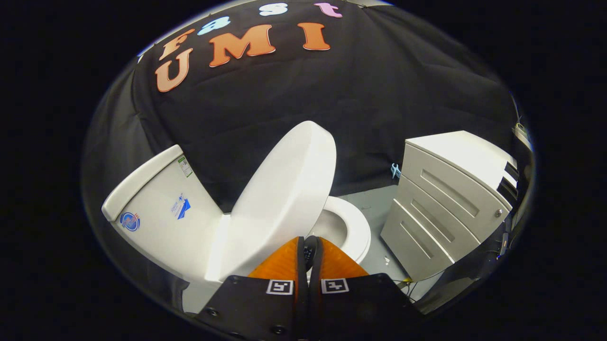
Input: Taking depth into account, what's the distance between the spot at pixel [208, 221] and the spot at pixel [366, 174]?
Output: 1.183m
Input: Is the camera closer to the spot at pixel [366, 174] than to the spot at pixel [208, 221]? Return a boolean.
Output: false
Input: Find the distance between the spot at pixel [343, 167] and the spot at pixel [302, 70].
Output: 0.834m
Input: Quick one: depth of the spot at pixel [390, 195]?
Output: 1.044m
Input: Which lies at a shorter distance from the camera: the spot at pixel [343, 167] or the spot at pixel [338, 77]?
Output: the spot at pixel [338, 77]
Input: how far away is the spot at pixel [407, 275] from the camera in this shot
Output: 0.502m
